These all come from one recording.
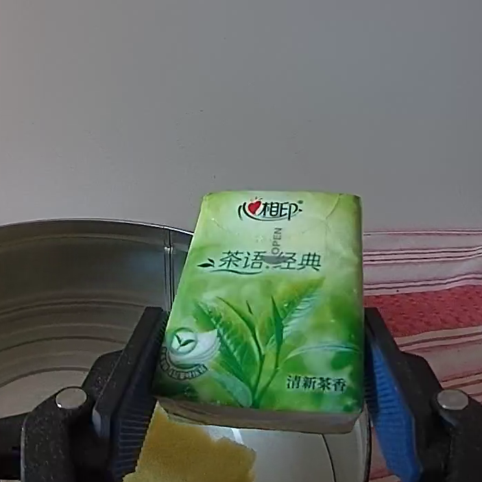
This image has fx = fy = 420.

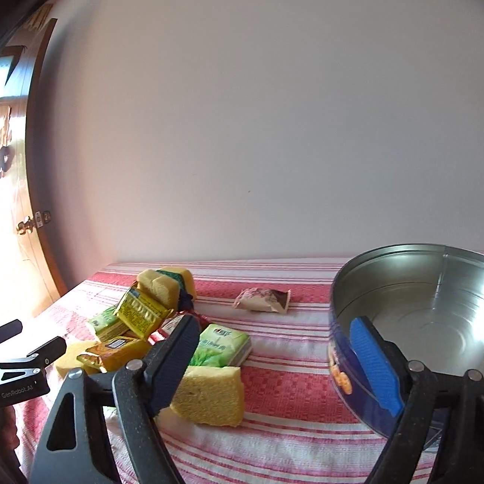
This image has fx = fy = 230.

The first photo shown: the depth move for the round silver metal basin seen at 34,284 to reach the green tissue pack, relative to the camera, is closer
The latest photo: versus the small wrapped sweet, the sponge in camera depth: closer
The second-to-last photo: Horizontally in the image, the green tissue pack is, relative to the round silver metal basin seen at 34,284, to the right.
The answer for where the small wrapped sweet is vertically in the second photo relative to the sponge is up.
